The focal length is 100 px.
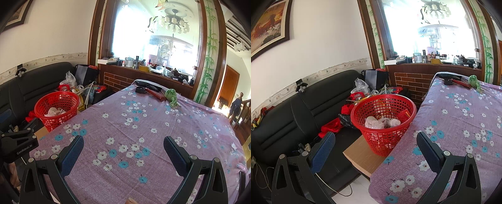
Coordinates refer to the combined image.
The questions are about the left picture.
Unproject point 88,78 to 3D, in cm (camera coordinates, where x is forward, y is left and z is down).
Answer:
(117.2, 46.0, -39.1)

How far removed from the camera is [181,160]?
0.062 meters

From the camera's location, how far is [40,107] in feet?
1.002

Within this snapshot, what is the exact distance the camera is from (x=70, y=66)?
1.096m

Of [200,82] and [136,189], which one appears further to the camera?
[200,82]

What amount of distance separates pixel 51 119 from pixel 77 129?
9.9 centimetres

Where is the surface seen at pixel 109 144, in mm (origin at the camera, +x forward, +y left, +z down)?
(247, 38, 97)

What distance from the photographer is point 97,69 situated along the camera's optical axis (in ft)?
4.000

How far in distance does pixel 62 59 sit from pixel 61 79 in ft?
1.334

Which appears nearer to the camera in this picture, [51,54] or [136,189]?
[136,189]

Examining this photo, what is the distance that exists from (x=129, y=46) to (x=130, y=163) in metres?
1.295

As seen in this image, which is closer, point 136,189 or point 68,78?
point 136,189

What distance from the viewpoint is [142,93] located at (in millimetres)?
588

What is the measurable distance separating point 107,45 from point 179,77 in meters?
1.062

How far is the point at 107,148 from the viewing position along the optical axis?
234 mm

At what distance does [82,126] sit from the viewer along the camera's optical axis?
280 millimetres

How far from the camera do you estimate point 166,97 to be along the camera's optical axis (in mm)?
572
